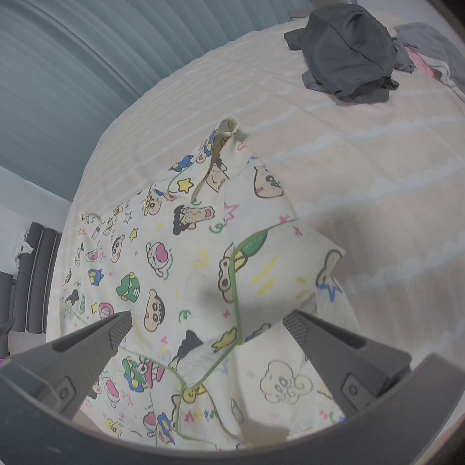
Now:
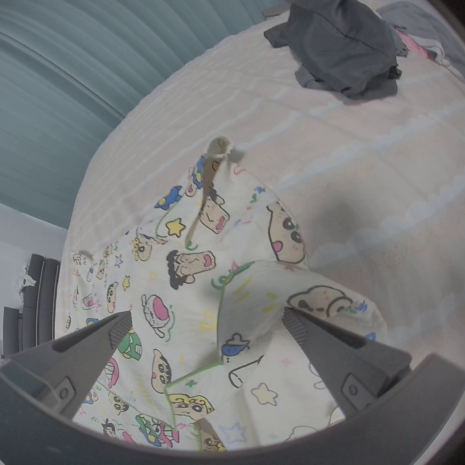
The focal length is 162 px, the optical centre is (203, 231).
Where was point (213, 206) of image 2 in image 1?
[218, 171]
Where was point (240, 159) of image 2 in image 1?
[244, 139]
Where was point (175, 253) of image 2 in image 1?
[182, 207]
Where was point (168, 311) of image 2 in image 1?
[167, 254]
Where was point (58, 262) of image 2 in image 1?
[57, 232]
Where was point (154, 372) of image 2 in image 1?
[147, 312]
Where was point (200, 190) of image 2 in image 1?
[209, 158]
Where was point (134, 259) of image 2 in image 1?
[143, 214]
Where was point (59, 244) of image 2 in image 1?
[60, 214]
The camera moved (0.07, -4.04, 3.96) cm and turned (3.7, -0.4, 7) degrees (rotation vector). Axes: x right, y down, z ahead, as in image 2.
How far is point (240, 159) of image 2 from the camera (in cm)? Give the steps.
Same point in image 1: (244, 139)
Lens distortion: too large to triangulate
Estimated depth ≈ 18.3 cm
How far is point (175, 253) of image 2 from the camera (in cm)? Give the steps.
Same point in image 1: (182, 207)
Lens distortion: small
Without the rotation = (182, 207) rotated by (-3.7, 0.4, -7) degrees = (181, 220)
Shift in y = 220 - 253 = -33 px
Pixels from centre = 220 - 231 = -11 px
Depth = (focal length × move down - pixels from centre × move ahead) / shift = (162 × (-4.04) - (-11) × 3.96) / (-33) = (-654.48 - (-43.56)) / (-33) = -610.92 / (-33) = 18.5 cm
